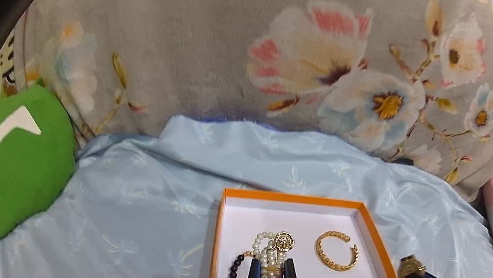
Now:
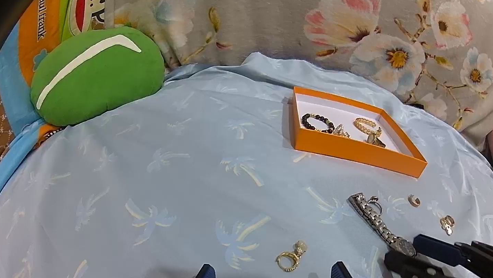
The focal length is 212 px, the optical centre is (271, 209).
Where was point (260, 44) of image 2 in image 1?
[186, 100]
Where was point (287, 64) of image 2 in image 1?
[222, 132]
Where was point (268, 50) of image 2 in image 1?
[197, 108]
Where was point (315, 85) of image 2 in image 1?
[262, 168]
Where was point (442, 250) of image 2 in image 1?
moved
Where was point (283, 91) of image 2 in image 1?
[213, 189]
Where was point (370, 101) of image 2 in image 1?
[344, 184]
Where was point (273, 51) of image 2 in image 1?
[205, 108]
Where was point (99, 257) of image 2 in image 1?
out of view
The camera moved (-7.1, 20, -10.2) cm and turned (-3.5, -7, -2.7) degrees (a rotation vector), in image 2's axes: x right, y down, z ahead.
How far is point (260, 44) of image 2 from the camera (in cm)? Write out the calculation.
In image 1: (186, 100)
Lens distortion: too large to triangulate
Depth by eye ~ 40.8 cm
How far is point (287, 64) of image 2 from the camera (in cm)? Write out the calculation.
In image 1: (222, 132)
Lens distortion: too large to triangulate
Depth by eye ~ 41.9 cm
